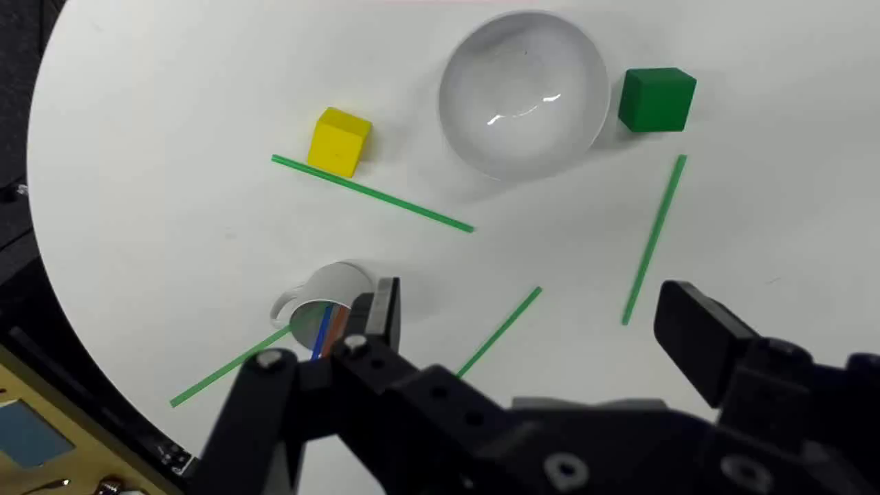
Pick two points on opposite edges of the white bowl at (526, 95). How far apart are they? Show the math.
Actual size ≈ 14.6 cm
Edges: (455, 150), (591, 42)
Size in the image = √((591 − 455)² + (150 − 42)²) = 174 px
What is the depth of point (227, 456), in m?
0.08
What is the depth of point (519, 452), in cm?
7.5
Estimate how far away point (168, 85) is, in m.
0.51
